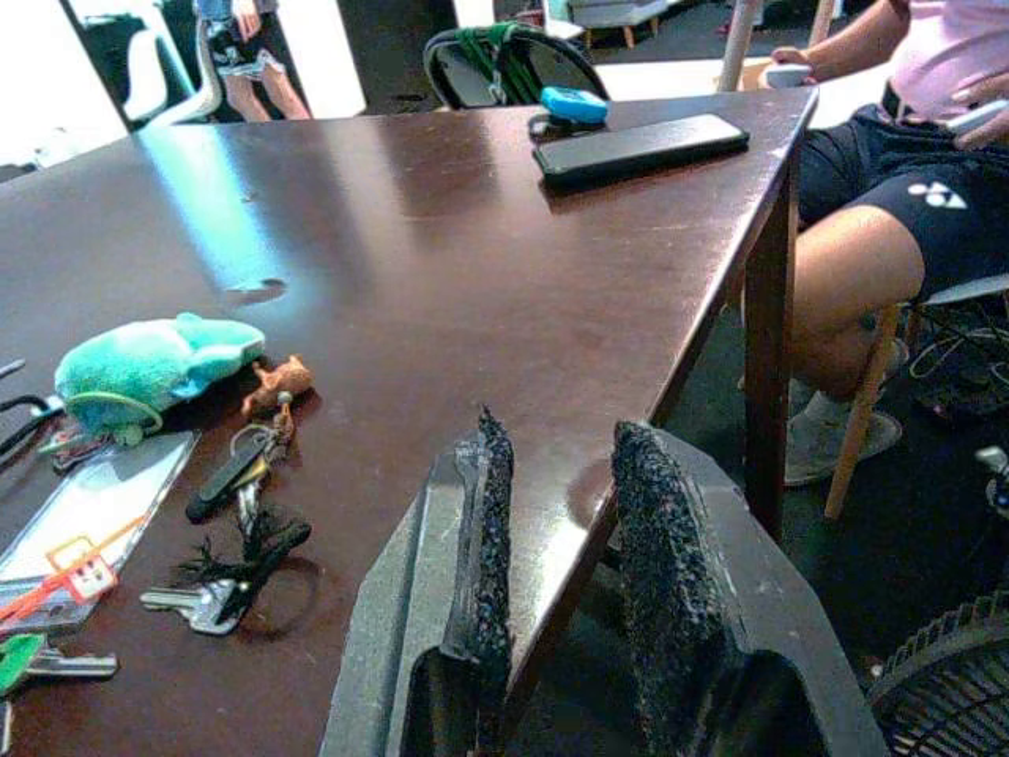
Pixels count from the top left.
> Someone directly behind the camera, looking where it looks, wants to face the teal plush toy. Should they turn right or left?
left
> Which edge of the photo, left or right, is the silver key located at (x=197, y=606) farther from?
right
